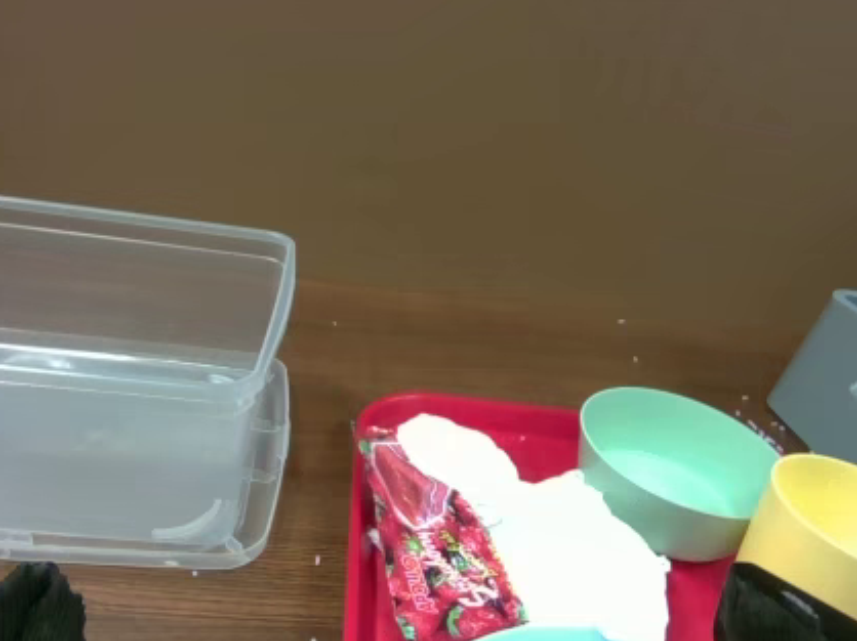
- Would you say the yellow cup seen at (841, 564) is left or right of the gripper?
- right
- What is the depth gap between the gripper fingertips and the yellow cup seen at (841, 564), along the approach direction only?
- 5.0 in
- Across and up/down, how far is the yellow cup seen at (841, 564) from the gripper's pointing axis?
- right: 6.9 in; down: 4.5 in
